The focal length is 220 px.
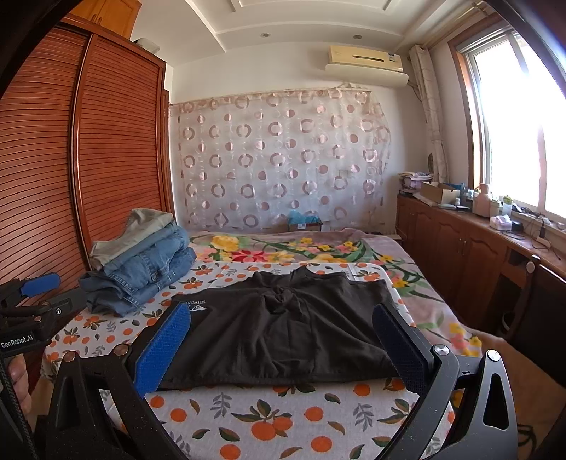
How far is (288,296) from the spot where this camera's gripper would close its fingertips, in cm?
10.8

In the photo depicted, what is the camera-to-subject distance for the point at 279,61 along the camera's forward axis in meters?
1.774

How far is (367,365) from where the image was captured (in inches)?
5.31

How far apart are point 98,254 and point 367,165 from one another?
2.218 meters

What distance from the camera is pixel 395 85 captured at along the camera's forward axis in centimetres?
166.4

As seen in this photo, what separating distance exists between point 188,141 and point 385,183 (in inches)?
85.48

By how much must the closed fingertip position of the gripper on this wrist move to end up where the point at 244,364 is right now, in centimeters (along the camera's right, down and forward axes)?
(-3.0, 6.0, 2.0)

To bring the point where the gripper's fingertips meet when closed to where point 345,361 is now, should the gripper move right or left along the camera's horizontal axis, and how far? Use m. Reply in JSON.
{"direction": "right", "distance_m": 0.047}

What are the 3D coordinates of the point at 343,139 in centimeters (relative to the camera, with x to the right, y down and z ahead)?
(61.5, -101.3, 194.3)

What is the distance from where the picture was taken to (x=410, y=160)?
6.317ft

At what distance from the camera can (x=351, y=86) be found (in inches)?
70.25

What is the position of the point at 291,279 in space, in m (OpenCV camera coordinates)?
(0.013, 0.049, 0.276)

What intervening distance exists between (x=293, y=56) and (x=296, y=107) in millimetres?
686

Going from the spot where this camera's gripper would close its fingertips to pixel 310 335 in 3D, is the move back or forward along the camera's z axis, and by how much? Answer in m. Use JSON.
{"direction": "forward", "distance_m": 0.048}

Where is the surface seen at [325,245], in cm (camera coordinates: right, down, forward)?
(25.2, 2.7, 124.2)

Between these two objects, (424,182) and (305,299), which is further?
(424,182)

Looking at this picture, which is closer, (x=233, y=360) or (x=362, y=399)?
(x=362, y=399)

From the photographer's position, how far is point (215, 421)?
0.102m

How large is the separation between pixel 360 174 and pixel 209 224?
168.8 cm

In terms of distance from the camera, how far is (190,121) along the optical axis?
6.586ft

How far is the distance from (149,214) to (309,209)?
198.7cm

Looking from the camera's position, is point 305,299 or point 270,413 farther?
point 305,299

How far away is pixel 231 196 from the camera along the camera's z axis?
2218 millimetres

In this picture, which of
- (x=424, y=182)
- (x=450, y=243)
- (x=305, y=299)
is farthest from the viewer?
(x=424, y=182)

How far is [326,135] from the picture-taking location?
195.9 centimetres

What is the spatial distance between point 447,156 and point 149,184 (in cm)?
253.2

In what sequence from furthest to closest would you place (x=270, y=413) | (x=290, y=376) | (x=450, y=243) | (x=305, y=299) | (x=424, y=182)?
(x=424, y=182) > (x=450, y=243) > (x=305, y=299) > (x=290, y=376) > (x=270, y=413)
